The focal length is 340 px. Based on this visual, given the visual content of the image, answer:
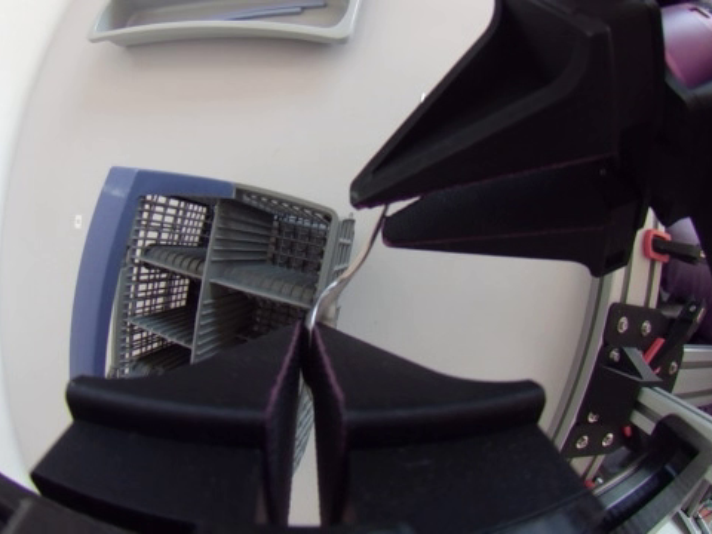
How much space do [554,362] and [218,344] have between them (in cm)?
31.7

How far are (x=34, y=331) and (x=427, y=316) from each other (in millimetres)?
578

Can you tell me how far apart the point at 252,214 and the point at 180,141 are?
0.541 ft

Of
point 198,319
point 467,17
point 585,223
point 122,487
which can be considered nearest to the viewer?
point 122,487

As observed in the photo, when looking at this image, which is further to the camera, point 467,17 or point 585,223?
point 467,17

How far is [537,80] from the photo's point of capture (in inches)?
2.88

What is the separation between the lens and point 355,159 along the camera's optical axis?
0.300 m

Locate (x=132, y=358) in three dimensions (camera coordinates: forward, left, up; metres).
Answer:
(0.223, 0.178, -0.079)

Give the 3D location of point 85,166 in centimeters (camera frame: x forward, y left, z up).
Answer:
(32.5, 35.6, 13.0)

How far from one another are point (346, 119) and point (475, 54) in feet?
0.786

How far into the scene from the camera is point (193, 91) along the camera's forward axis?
0.309m

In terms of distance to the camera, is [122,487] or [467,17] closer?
[122,487]

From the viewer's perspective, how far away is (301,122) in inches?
11.88

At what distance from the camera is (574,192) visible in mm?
90

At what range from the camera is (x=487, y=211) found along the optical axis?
0.103 meters

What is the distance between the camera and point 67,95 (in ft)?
1.067

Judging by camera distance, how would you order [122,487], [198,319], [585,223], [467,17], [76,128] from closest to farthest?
[122,487], [585,223], [198,319], [467,17], [76,128]

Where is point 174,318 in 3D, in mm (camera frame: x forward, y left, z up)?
(246, 147, -45)

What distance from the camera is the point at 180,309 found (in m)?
0.272

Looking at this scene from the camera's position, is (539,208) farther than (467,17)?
No

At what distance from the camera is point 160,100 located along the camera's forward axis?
0.312m

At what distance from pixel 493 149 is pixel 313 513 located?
416mm

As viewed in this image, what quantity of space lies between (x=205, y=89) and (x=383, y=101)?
0.646ft
